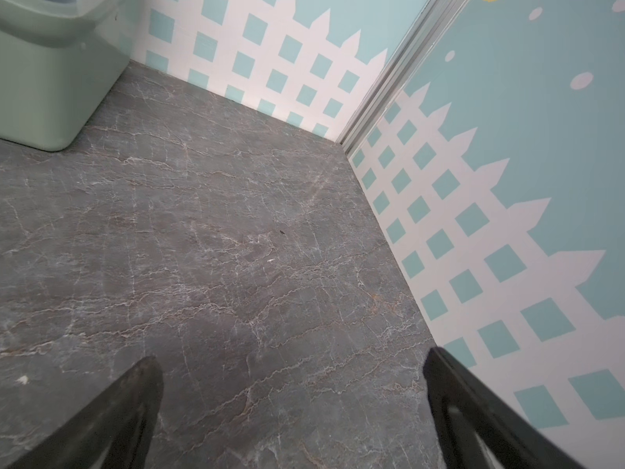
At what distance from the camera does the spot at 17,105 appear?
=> 0.161 metres
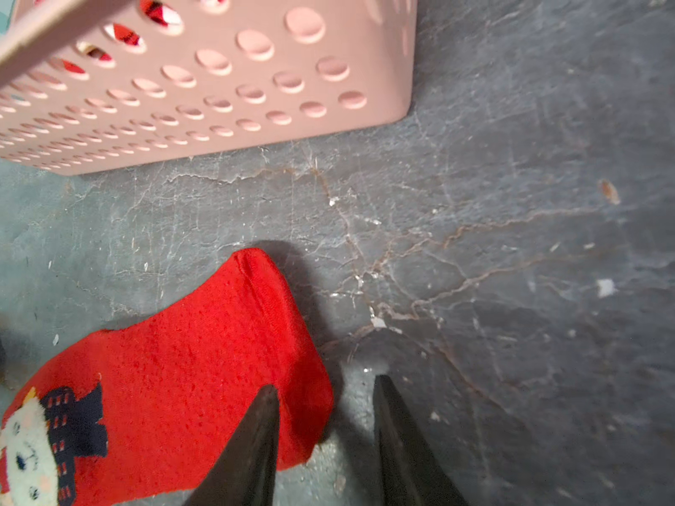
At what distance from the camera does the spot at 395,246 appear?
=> 0.107 metres
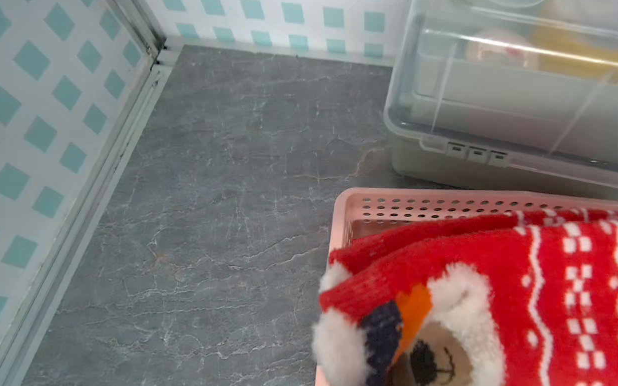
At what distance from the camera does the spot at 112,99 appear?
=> 0.565 metres
